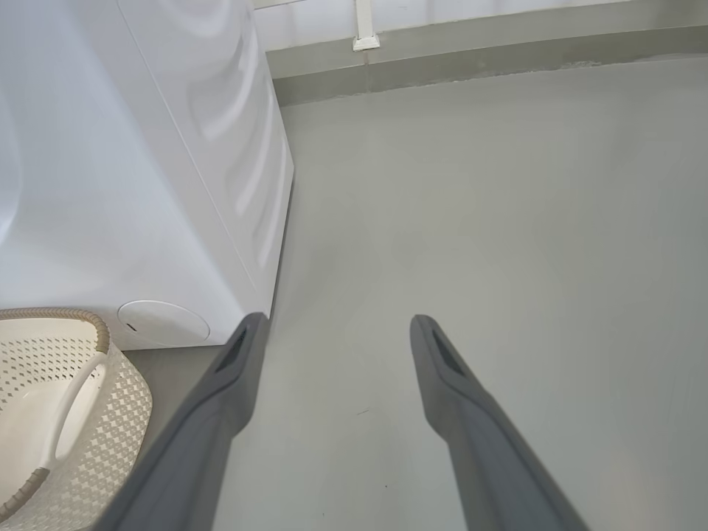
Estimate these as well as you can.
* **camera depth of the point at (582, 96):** 74.6 cm.
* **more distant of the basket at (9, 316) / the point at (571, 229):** The point at (571, 229).
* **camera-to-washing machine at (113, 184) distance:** 25.8 cm.
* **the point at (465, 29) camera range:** 88.4 cm.
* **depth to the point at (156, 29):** 24.7 cm.
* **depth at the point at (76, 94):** 20.8 cm.
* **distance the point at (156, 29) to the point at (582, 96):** 80.1 cm.
